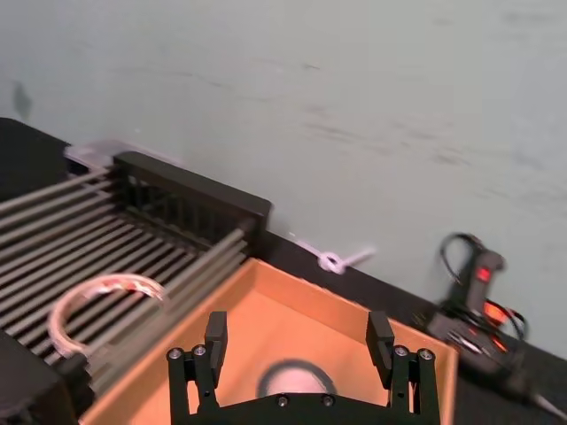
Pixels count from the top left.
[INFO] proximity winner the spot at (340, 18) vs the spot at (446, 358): The spot at (446, 358).
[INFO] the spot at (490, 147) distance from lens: 30.7 cm.
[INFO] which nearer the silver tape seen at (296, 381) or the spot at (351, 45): The silver tape seen at (296, 381).
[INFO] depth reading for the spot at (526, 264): 32.8 cm.
